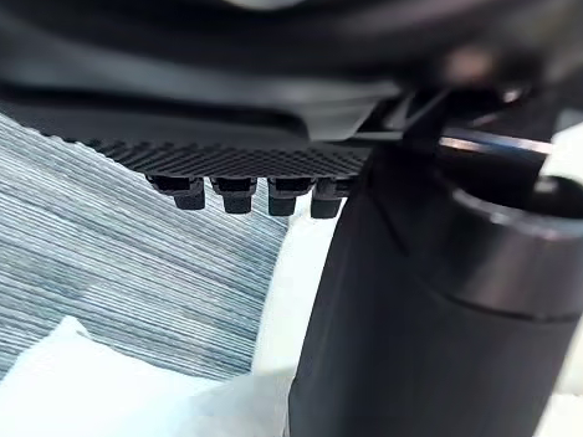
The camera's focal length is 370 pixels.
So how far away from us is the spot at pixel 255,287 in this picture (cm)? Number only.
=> 58
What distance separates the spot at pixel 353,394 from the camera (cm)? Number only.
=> 6
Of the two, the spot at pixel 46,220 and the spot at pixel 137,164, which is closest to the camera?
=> spot at pixel 137,164
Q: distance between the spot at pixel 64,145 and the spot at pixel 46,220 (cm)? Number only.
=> 11
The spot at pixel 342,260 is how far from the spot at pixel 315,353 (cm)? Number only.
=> 2
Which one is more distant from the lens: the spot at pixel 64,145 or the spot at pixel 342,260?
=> spot at pixel 64,145
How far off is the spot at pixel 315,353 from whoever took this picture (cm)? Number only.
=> 7
